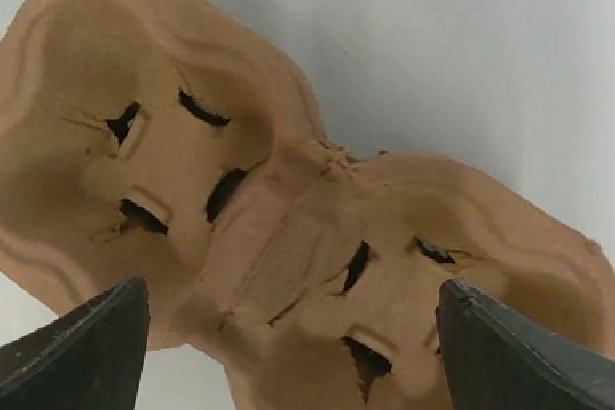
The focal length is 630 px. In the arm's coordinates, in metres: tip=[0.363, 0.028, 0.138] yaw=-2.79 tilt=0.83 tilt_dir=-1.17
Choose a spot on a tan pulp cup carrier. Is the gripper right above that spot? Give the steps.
Tan pulp cup carrier: pixel (144, 141)
Spot straight below the gripper: (298, 273)
Error right in the picture ~ -0.059 m
Error up in the picture ~ 0.042 m
Picture right, in the arm's axes = (cos(yaw), sin(yaw)) = (cos(-2.79), sin(-2.79)) = (-0.939, -0.344)
Picture up, in the arm's axes = (-sin(yaw), cos(yaw)) = (0.344, -0.939)
Move = error right * picture right + error up * picture up = -0.059 * (-0.939, -0.344) + 0.042 * (0.344, -0.939) = (0.070, -0.019) m
Goal = tip + move = (0.363, 0.028) + (0.070, -0.019) = (0.433, 0.009) m
Distance to move = sqrt(0.070**2 + (-0.019)**2) = 0.073 m
Lined up (within 0.02 m)? 0.073 >= 0.02, so no
